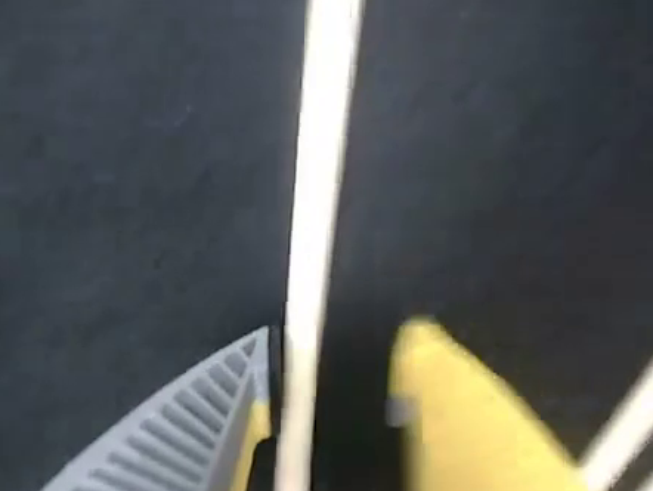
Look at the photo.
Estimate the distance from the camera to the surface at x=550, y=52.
11.7 cm

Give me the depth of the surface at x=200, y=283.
13.1 cm

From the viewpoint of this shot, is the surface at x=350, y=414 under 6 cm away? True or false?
False

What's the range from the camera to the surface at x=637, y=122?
12.1 cm

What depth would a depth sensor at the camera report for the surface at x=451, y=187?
12.5 cm

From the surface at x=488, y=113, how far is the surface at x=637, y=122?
2.6 cm

